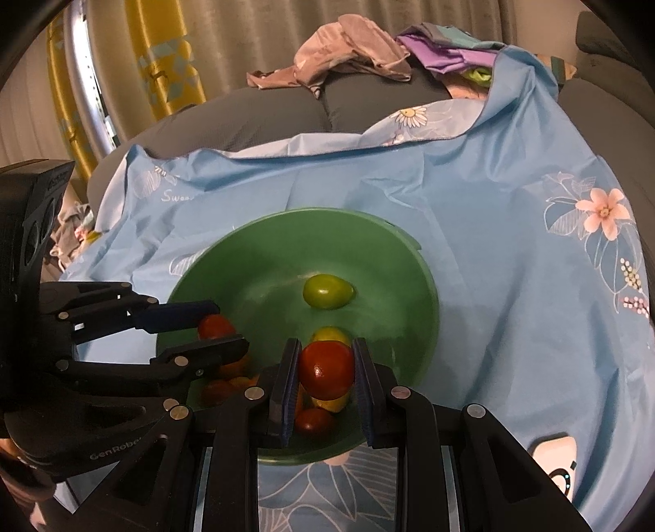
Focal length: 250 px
how long the green fruit near (x=327, y=291) is? Use m.

It's 0.050 m long.

Which object, the green fruit near (x=327, y=291) or the green bowl near (x=392, y=262), has more distance to the camera?

The green fruit lies farther out.

the blue cloth near (x=511, y=286) vs the red tomato near (x=326, y=370), which is further away

The blue cloth is the farther one.

